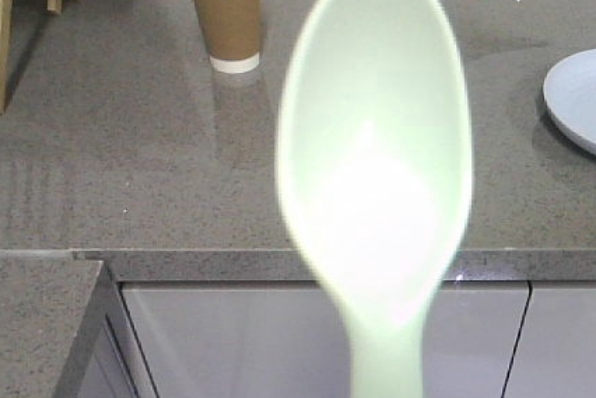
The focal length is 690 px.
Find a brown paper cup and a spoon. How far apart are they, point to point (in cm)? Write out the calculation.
Brown paper cup: at (227, 4), depth ≈ 75.1 cm
Spoon: at (374, 133), depth ≈ 15.8 cm
Difference across the image ≈ 32.1 cm
Depth difference = 75.1 − 15.8 = 59.3 cm
Total distance = √(difference across the image² + depth difference²) = √(32.1² + 59.3²) = 67.4 cm
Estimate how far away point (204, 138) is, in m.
0.728
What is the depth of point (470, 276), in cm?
65.2
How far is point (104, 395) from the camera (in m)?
0.676
